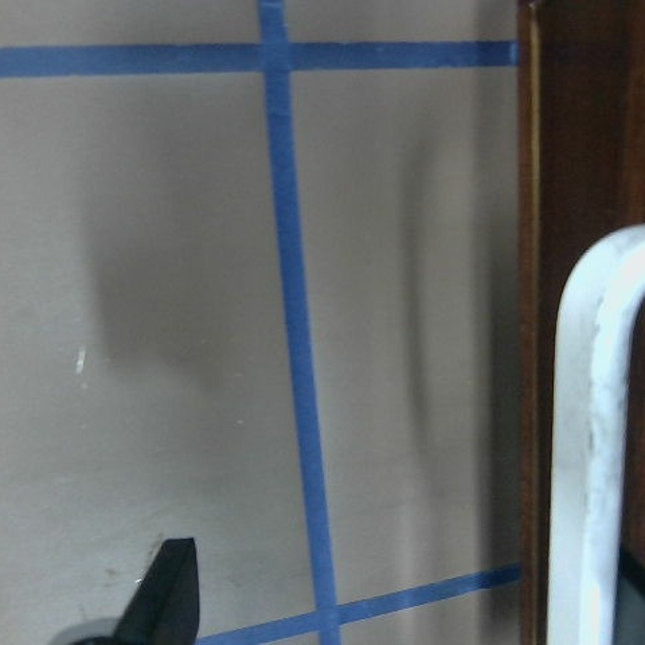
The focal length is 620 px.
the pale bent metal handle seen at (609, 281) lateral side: right
